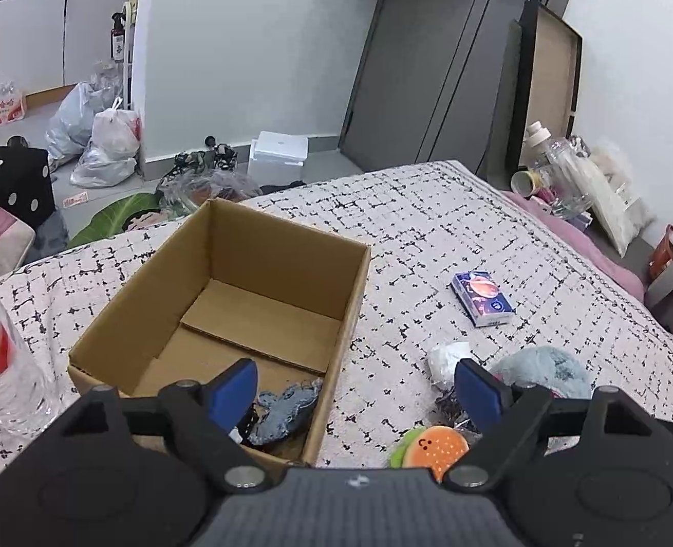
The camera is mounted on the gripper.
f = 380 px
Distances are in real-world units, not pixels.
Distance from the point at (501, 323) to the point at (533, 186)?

Somewhere around 49.7 centimetres.

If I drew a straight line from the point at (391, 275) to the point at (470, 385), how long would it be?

Approximately 31.3 centimetres.

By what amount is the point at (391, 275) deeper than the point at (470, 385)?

31.1 centimetres.

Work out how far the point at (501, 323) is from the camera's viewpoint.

Roughly 40.2 centimetres from the viewpoint.

